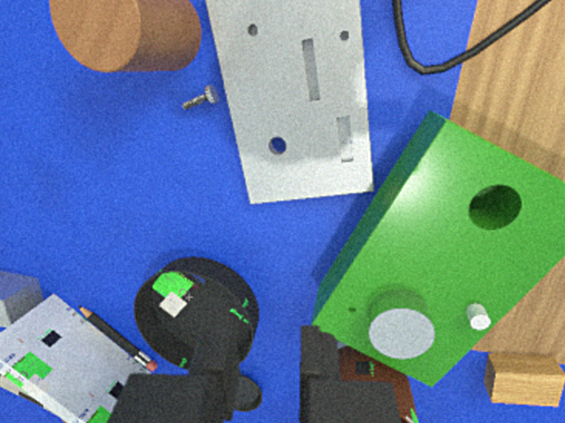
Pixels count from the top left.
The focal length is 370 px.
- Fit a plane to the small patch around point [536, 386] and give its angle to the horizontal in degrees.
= 0
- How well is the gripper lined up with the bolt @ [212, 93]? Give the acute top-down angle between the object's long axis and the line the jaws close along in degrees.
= 21
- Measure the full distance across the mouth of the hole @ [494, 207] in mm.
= 26
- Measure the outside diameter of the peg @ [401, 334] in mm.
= 38
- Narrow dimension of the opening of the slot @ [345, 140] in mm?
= 8
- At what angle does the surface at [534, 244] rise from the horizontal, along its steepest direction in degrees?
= 0
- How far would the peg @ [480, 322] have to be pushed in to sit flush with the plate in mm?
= 12
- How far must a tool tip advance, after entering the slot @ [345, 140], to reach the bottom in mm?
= 5
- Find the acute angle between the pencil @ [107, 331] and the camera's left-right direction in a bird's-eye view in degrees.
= 44
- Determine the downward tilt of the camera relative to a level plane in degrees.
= 67
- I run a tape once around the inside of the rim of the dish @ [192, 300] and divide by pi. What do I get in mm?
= 106
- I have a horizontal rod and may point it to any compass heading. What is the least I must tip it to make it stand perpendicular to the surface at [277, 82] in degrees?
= 90
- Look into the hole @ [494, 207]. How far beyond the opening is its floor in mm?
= 34
